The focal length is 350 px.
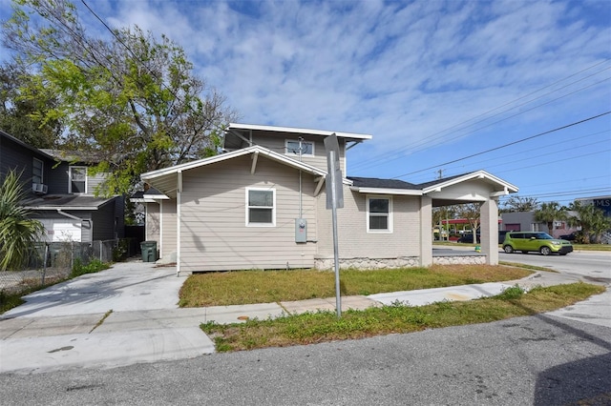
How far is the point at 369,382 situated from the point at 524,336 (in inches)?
116

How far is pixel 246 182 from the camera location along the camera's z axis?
11555mm

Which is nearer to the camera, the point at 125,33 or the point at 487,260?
the point at 487,260

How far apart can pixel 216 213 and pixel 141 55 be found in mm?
13993

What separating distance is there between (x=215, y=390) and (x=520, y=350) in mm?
3844

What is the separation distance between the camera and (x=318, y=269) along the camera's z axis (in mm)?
11875

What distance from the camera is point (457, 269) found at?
12.3 meters

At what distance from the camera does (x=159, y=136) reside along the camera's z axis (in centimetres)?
1936

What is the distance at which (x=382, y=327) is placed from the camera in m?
5.49

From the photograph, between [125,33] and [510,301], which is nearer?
[510,301]

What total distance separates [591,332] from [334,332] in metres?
3.92

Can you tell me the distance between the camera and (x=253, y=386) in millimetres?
3566

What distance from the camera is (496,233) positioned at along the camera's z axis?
1386cm

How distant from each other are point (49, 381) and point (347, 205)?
9544 mm

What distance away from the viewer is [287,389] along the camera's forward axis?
3504 mm

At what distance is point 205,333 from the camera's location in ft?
17.8

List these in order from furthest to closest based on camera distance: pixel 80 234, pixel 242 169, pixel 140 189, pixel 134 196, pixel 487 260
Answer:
pixel 140 189, pixel 134 196, pixel 80 234, pixel 487 260, pixel 242 169

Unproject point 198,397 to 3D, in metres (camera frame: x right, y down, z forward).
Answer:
(-1.01, 1.84, 3.33)

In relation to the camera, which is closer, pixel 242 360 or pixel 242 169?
pixel 242 360

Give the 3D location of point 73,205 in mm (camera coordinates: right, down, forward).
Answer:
(-10955, 112, 16625)

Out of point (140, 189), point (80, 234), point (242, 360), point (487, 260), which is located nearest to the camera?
point (242, 360)

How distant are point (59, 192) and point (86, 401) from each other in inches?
797

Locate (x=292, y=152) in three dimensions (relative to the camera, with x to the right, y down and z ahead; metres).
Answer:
(-0.56, -2.24, 15.46)
